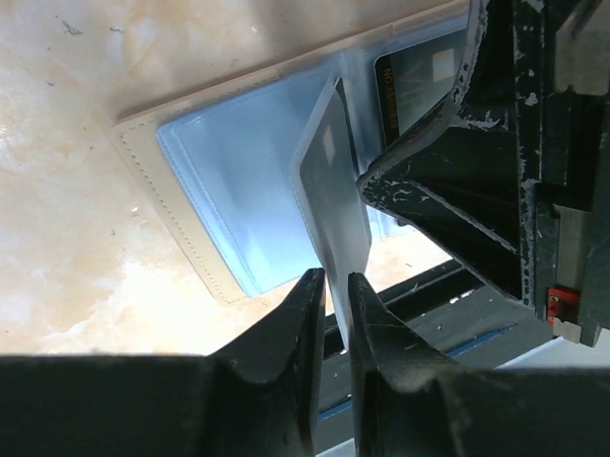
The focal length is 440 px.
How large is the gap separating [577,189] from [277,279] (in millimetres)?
152

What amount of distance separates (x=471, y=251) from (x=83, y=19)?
0.137m

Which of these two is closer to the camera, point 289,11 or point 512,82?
point 512,82

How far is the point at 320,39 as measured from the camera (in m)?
0.150

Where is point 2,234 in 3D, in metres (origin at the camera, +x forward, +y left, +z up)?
(0.162, 0.108, -0.002)

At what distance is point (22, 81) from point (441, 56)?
0.447ft

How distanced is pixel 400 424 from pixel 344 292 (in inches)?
4.02

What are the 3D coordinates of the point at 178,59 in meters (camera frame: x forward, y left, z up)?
(0.141, 0.040, 0.054)

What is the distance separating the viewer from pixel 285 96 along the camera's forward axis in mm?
152

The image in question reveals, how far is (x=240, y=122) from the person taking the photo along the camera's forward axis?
0.507 feet

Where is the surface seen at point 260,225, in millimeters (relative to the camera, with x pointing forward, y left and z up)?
(191, 19, 1)

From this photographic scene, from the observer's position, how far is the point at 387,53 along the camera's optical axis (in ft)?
0.501

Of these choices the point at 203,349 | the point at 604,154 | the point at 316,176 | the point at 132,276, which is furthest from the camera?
the point at 203,349

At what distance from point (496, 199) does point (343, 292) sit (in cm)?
5.8

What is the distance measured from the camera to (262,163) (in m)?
0.168

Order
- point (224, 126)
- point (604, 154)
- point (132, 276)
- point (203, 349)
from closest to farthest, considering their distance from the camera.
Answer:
point (604, 154)
point (224, 126)
point (132, 276)
point (203, 349)

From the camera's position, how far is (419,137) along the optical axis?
0.400ft

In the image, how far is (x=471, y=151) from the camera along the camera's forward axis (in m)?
0.119

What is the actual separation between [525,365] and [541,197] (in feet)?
1.101

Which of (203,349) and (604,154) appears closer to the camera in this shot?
(604,154)

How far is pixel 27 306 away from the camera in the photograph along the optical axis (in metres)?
0.186

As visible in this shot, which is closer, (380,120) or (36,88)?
(36,88)

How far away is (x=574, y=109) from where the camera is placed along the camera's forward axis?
76 mm
